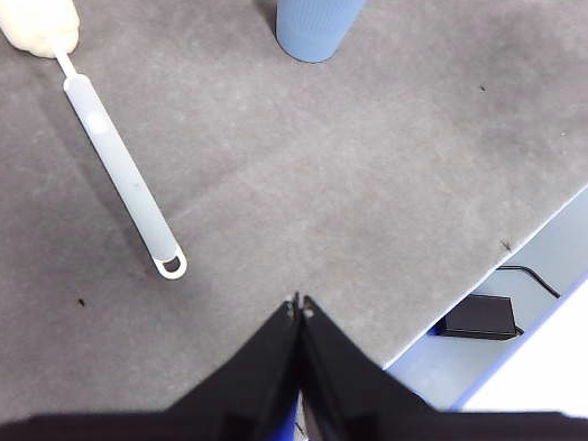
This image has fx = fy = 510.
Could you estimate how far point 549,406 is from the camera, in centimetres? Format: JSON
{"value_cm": 37.3}
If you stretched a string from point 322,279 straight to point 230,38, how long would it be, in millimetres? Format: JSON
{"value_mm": 230}
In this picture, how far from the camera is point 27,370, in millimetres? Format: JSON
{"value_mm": 305}
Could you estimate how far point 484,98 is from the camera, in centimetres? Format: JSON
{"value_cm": 48.1}
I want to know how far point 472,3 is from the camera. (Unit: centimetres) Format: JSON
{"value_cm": 53.6}
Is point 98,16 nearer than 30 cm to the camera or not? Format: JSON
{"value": false}
